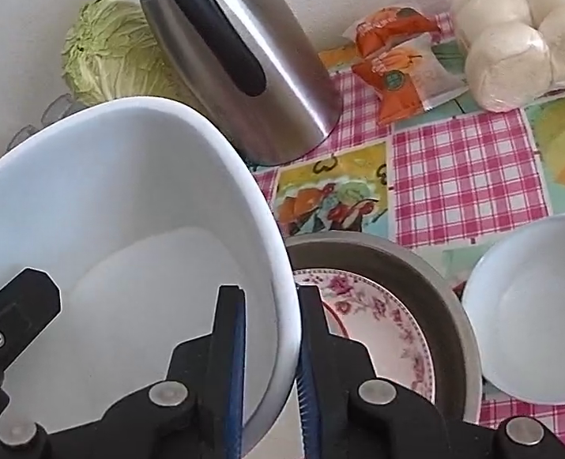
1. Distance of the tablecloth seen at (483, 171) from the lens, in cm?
36.5 centimeters.
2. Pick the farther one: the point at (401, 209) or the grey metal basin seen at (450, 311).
The point at (401, 209).
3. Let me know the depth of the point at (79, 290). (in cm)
17.5 centimeters.
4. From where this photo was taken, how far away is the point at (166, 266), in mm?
173 millimeters.
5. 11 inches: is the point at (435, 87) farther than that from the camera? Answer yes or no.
Yes.
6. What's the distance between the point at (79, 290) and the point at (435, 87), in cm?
35.0 centimeters.
